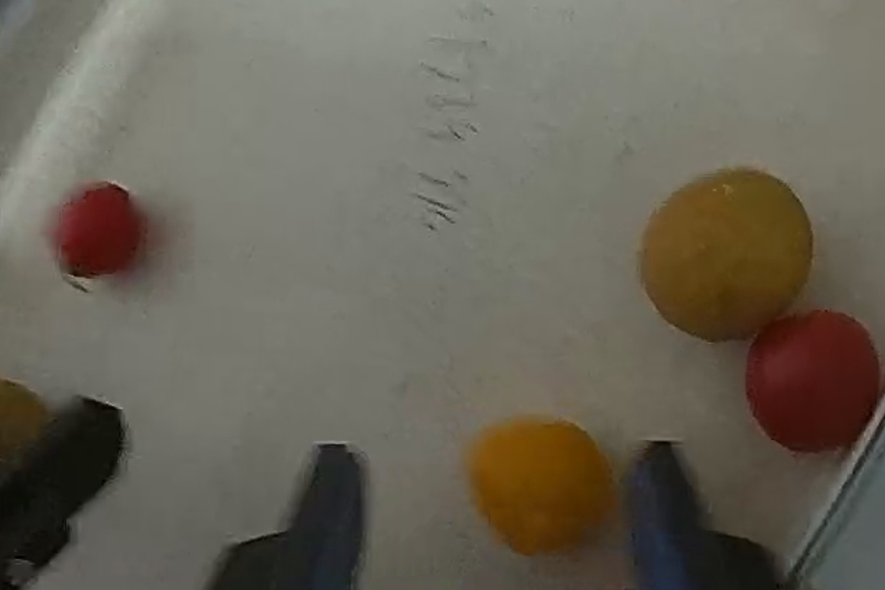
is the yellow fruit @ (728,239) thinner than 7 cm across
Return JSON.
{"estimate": true}
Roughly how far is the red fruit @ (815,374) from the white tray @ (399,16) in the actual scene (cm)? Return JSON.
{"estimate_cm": 11.1}
